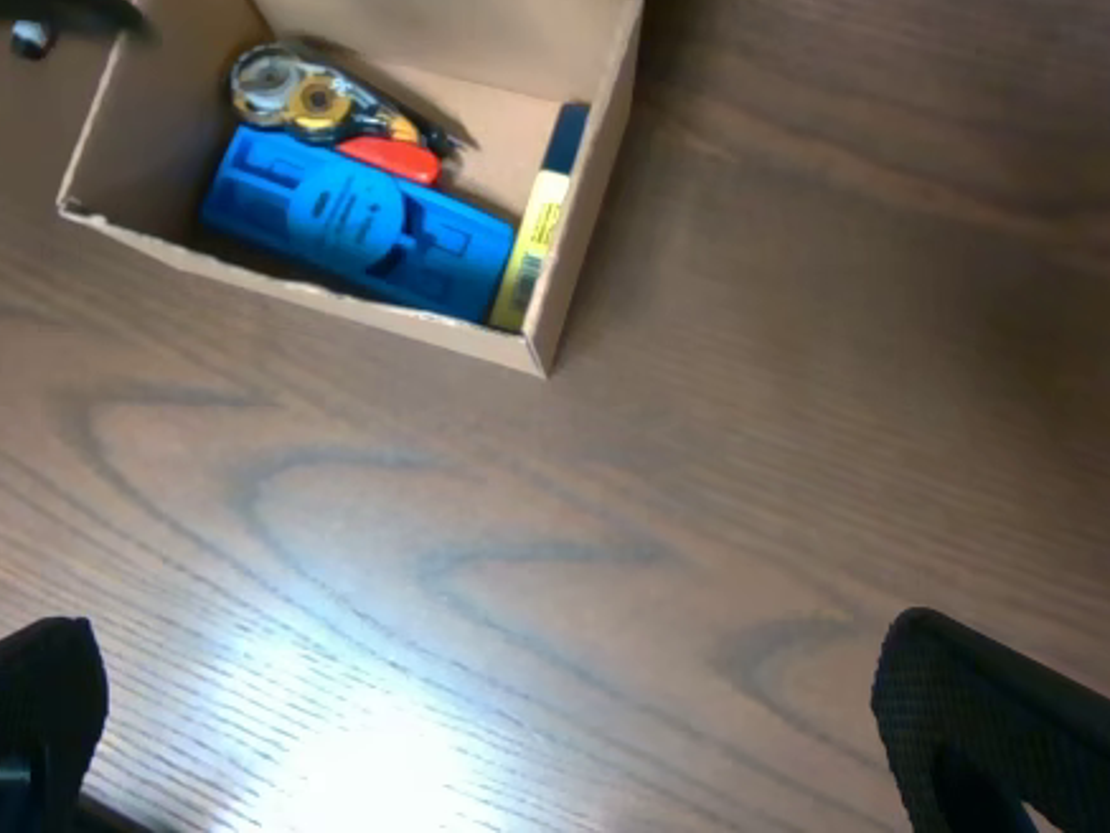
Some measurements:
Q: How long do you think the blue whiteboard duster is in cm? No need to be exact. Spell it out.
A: Fourteen centimetres
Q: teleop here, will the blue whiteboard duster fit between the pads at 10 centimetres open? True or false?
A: True
